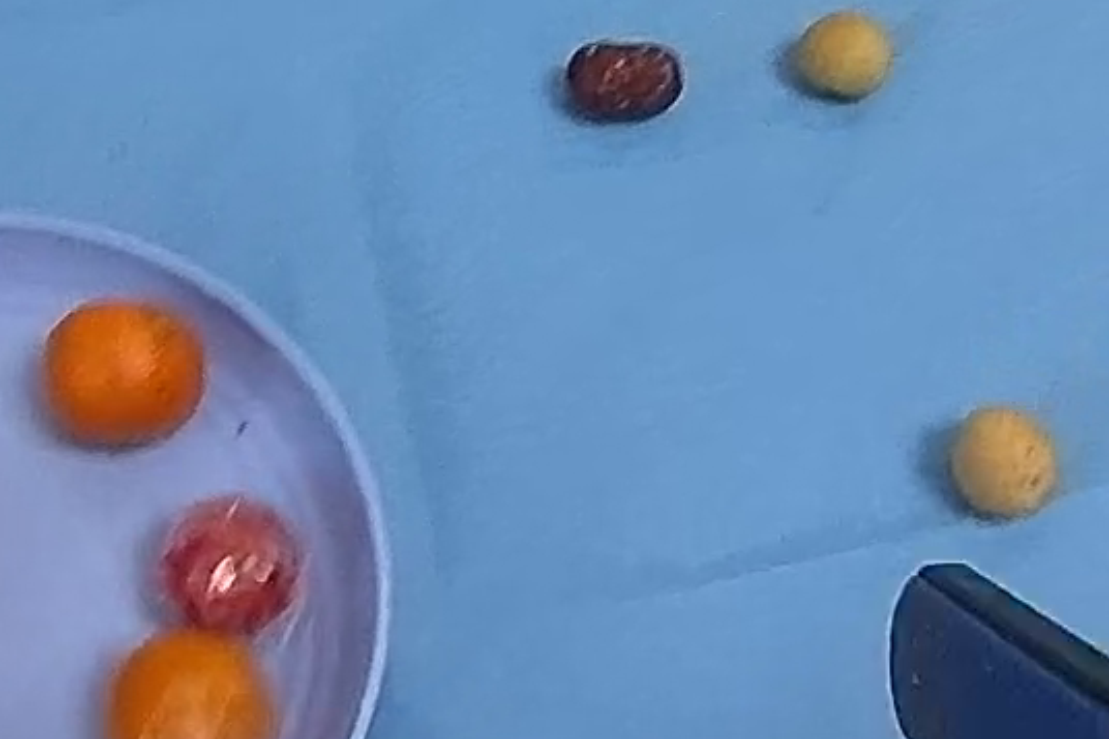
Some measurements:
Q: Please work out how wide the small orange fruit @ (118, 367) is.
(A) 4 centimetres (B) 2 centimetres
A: (A)
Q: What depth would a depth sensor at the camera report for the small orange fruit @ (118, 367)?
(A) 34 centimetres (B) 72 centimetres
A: (A)
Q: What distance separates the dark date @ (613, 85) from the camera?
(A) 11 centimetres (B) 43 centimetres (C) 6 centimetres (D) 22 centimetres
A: (B)
